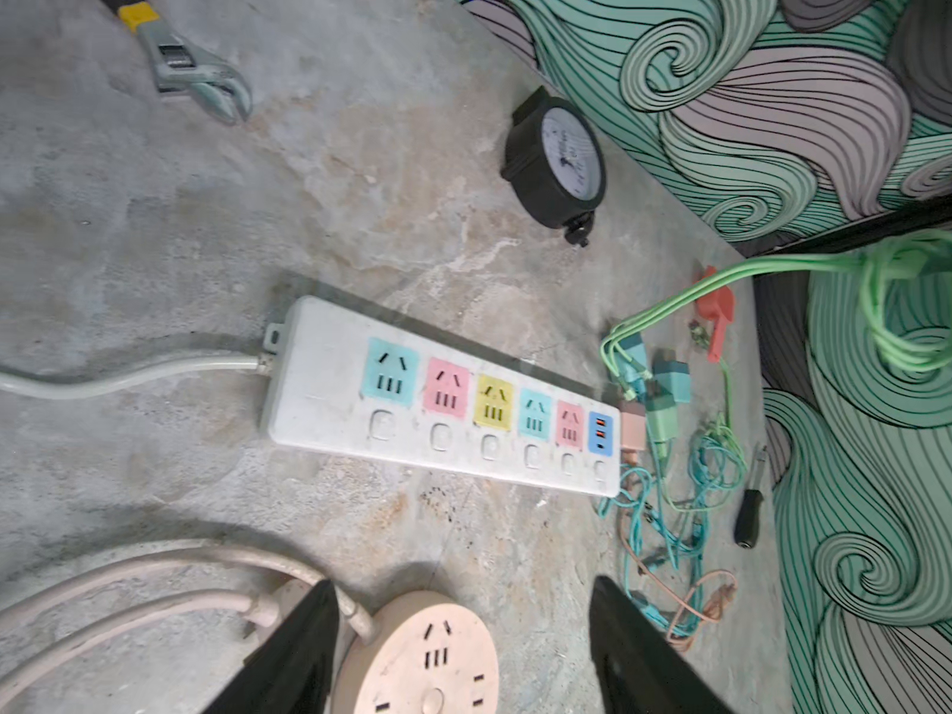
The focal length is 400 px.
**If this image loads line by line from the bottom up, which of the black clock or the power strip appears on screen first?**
The power strip.

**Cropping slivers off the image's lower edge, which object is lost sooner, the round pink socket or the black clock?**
The round pink socket.

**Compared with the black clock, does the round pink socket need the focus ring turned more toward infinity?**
No.

